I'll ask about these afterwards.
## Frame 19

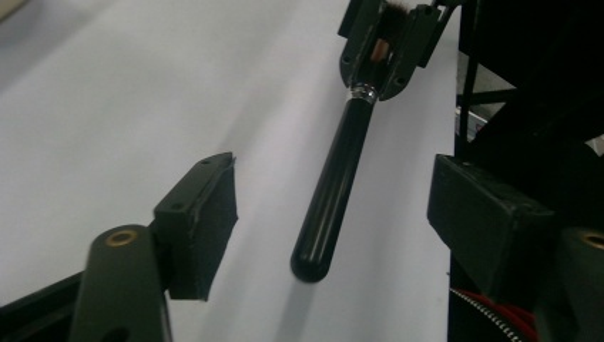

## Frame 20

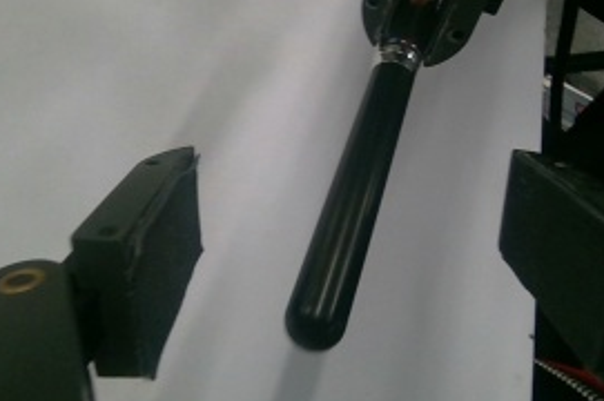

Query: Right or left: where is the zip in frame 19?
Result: right
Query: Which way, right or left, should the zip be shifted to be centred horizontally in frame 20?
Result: left
